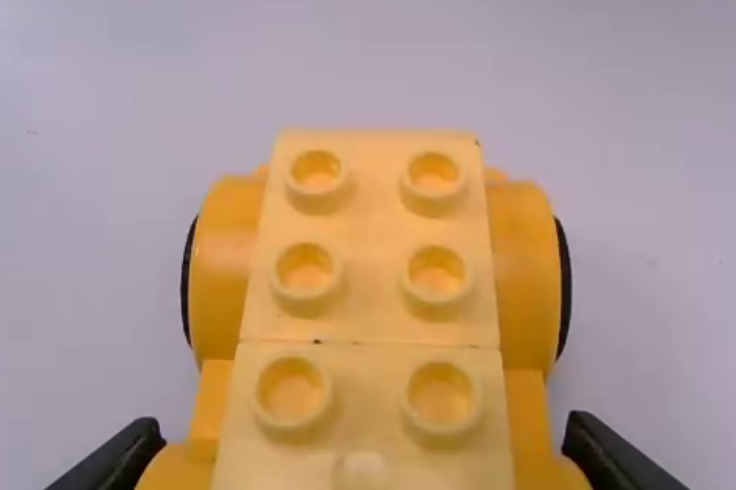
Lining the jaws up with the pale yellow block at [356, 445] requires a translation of 0.1 centimeters to the left and 2.2 centimeters up.
